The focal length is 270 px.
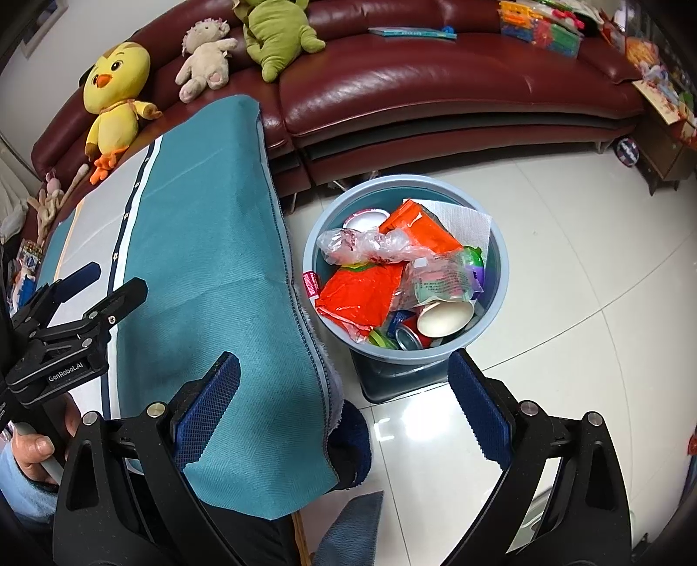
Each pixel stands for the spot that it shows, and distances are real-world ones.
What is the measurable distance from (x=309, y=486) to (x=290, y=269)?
0.229 meters

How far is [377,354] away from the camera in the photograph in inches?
9.69

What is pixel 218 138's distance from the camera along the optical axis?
0.362m

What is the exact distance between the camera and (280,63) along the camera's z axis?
59.8 centimetres

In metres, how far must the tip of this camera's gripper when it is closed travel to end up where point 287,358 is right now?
0.111

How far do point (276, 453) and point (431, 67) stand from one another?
818 millimetres

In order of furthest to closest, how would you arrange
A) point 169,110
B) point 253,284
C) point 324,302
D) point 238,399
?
point 169,110 > point 324,302 > point 253,284 > point 238,399

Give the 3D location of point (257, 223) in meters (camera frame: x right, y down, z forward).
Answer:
(-0.098, -0.065, 0.286)

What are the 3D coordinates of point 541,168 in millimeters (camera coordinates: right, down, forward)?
(808, -463, 806)

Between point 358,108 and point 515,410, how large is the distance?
0.657 metres

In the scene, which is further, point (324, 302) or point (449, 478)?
point (449, 478)

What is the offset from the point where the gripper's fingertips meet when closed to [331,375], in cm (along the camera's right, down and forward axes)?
(-1.3, 5.5, 12.0)

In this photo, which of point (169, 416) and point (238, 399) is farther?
point (238, 399)

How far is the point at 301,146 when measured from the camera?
0.611m

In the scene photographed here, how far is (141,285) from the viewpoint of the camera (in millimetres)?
143

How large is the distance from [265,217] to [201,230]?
0.078m

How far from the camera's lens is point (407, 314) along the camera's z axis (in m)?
0.335

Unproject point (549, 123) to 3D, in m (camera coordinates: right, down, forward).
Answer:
(0.719, -0.553, 0.607)

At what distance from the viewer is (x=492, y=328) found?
0.629m

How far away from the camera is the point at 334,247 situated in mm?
292

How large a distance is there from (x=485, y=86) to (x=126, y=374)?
944 mm

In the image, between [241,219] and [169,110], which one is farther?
[169,110]

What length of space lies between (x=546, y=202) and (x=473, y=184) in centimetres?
30.3

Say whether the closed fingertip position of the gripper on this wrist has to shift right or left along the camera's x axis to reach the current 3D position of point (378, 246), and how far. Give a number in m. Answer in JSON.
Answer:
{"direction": "right", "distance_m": 0.036}

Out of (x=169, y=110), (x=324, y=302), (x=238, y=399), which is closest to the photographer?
(x=238, y=399)

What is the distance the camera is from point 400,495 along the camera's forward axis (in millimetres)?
498

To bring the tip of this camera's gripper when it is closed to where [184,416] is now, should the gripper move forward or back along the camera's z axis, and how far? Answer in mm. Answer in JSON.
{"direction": "back", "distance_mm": 66}
